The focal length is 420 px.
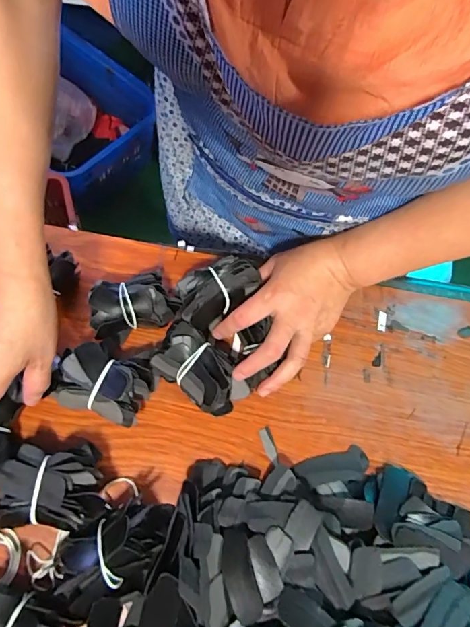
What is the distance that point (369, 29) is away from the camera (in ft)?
0.584

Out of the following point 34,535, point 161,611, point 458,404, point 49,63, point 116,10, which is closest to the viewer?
point 116,10

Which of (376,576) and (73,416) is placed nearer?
(376,576)

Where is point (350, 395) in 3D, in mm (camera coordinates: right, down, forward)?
(125, 89, 470)

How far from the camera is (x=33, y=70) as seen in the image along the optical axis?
29.5 centimetres

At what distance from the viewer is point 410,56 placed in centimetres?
17.6

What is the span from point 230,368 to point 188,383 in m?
0.045

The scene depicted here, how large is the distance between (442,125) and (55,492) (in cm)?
39.1

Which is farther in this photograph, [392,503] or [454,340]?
[454,340]

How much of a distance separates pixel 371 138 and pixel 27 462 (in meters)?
0.379

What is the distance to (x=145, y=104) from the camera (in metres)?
1.313

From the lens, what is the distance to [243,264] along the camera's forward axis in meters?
0.437

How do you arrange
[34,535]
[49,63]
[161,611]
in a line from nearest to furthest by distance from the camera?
[49,63]
[161,611]
[34,535]

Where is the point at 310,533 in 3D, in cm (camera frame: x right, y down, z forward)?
(6.5, 19.4, 38.7)

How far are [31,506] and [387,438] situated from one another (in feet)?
1.159

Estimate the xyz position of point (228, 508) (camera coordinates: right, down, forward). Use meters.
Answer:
(-0.007, 0.178, 0.393)

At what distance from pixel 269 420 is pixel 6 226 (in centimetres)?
31.2

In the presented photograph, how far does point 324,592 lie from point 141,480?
0.189 meters

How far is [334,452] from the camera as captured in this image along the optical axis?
17.60 inches

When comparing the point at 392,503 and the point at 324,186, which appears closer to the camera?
the point at 324,186

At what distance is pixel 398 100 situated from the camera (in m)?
0.196

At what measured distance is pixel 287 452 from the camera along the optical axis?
44.7 centimetres

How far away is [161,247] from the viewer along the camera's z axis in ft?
1.634
